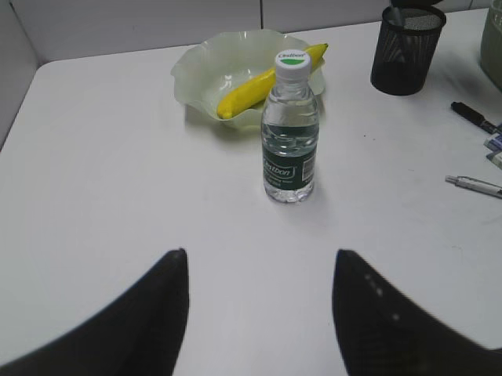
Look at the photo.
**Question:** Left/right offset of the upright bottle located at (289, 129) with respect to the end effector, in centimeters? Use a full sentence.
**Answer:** Relative to the jaws, the side-to-side position of the upright bottle located at (289, 129) is 3.2 cm to the right.

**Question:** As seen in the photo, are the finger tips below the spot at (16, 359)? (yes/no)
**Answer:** No.

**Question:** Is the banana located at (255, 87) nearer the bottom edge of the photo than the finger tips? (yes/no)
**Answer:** No.

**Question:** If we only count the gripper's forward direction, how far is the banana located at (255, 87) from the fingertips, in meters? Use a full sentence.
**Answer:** Measured along the approach axis, the fingertips are short of the banana located at (255, 87) by 0.445 m.

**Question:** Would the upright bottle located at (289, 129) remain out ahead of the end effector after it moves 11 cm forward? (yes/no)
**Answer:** Yes

